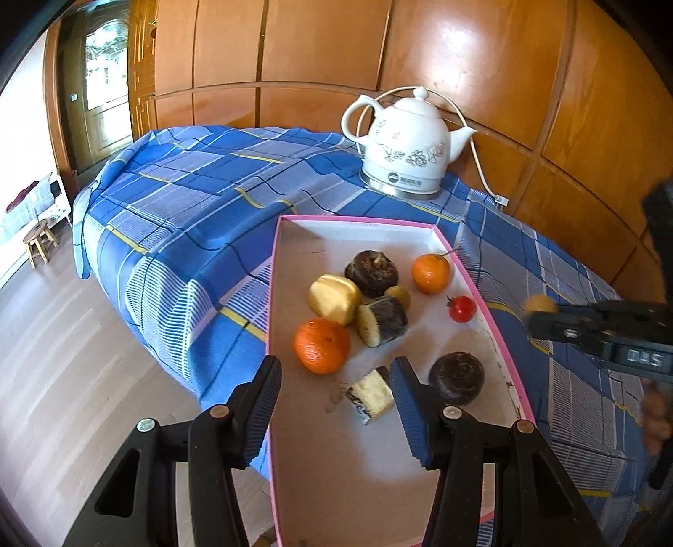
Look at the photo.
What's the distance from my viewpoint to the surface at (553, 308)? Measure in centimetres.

That's 14 centimetres.

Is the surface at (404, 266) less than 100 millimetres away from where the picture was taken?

No

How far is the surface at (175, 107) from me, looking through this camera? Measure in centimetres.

Somewhere near 75 centimetres.

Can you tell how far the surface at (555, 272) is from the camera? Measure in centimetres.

It's 35 centimetres away.

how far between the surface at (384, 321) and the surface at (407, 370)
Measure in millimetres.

I get 80 millimetres.

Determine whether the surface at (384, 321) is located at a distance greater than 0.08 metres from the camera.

Yes

